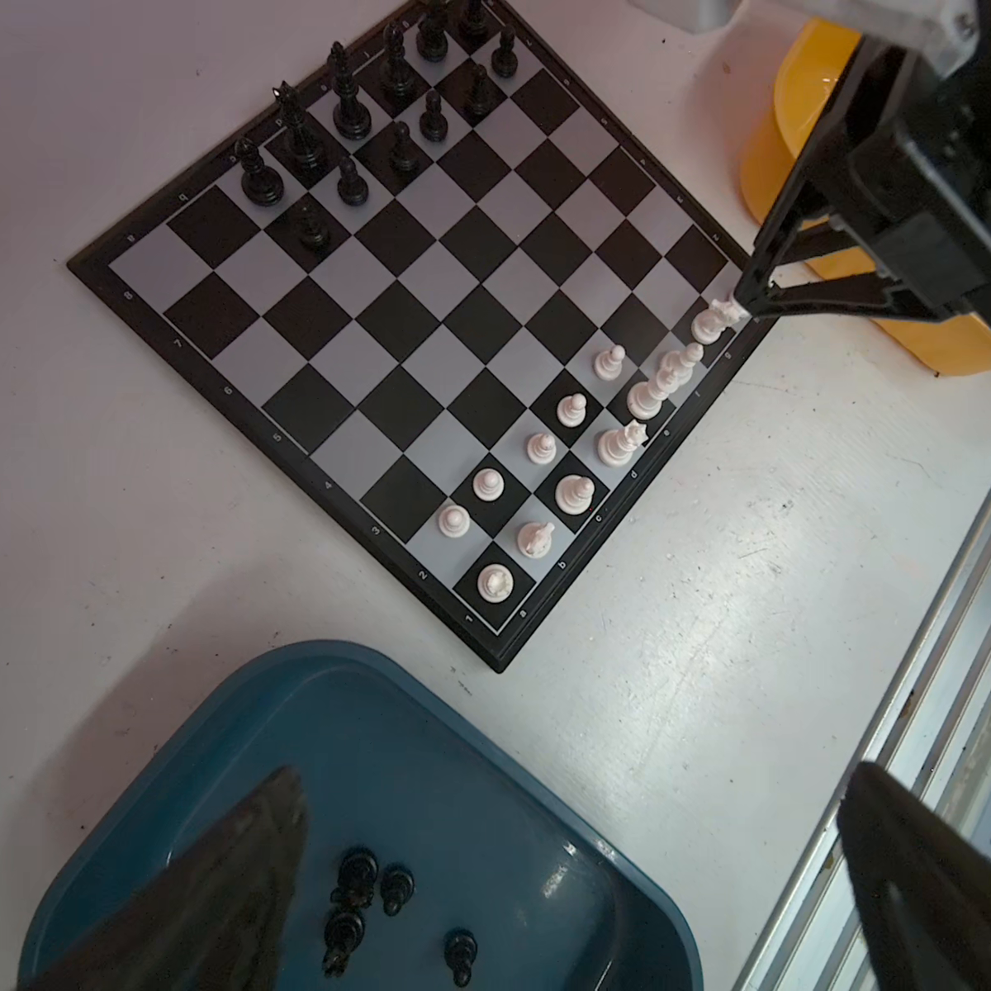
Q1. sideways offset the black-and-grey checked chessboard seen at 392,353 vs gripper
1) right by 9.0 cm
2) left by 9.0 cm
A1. 2

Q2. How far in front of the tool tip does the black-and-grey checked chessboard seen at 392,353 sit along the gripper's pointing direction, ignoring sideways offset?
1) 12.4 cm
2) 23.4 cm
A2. 2

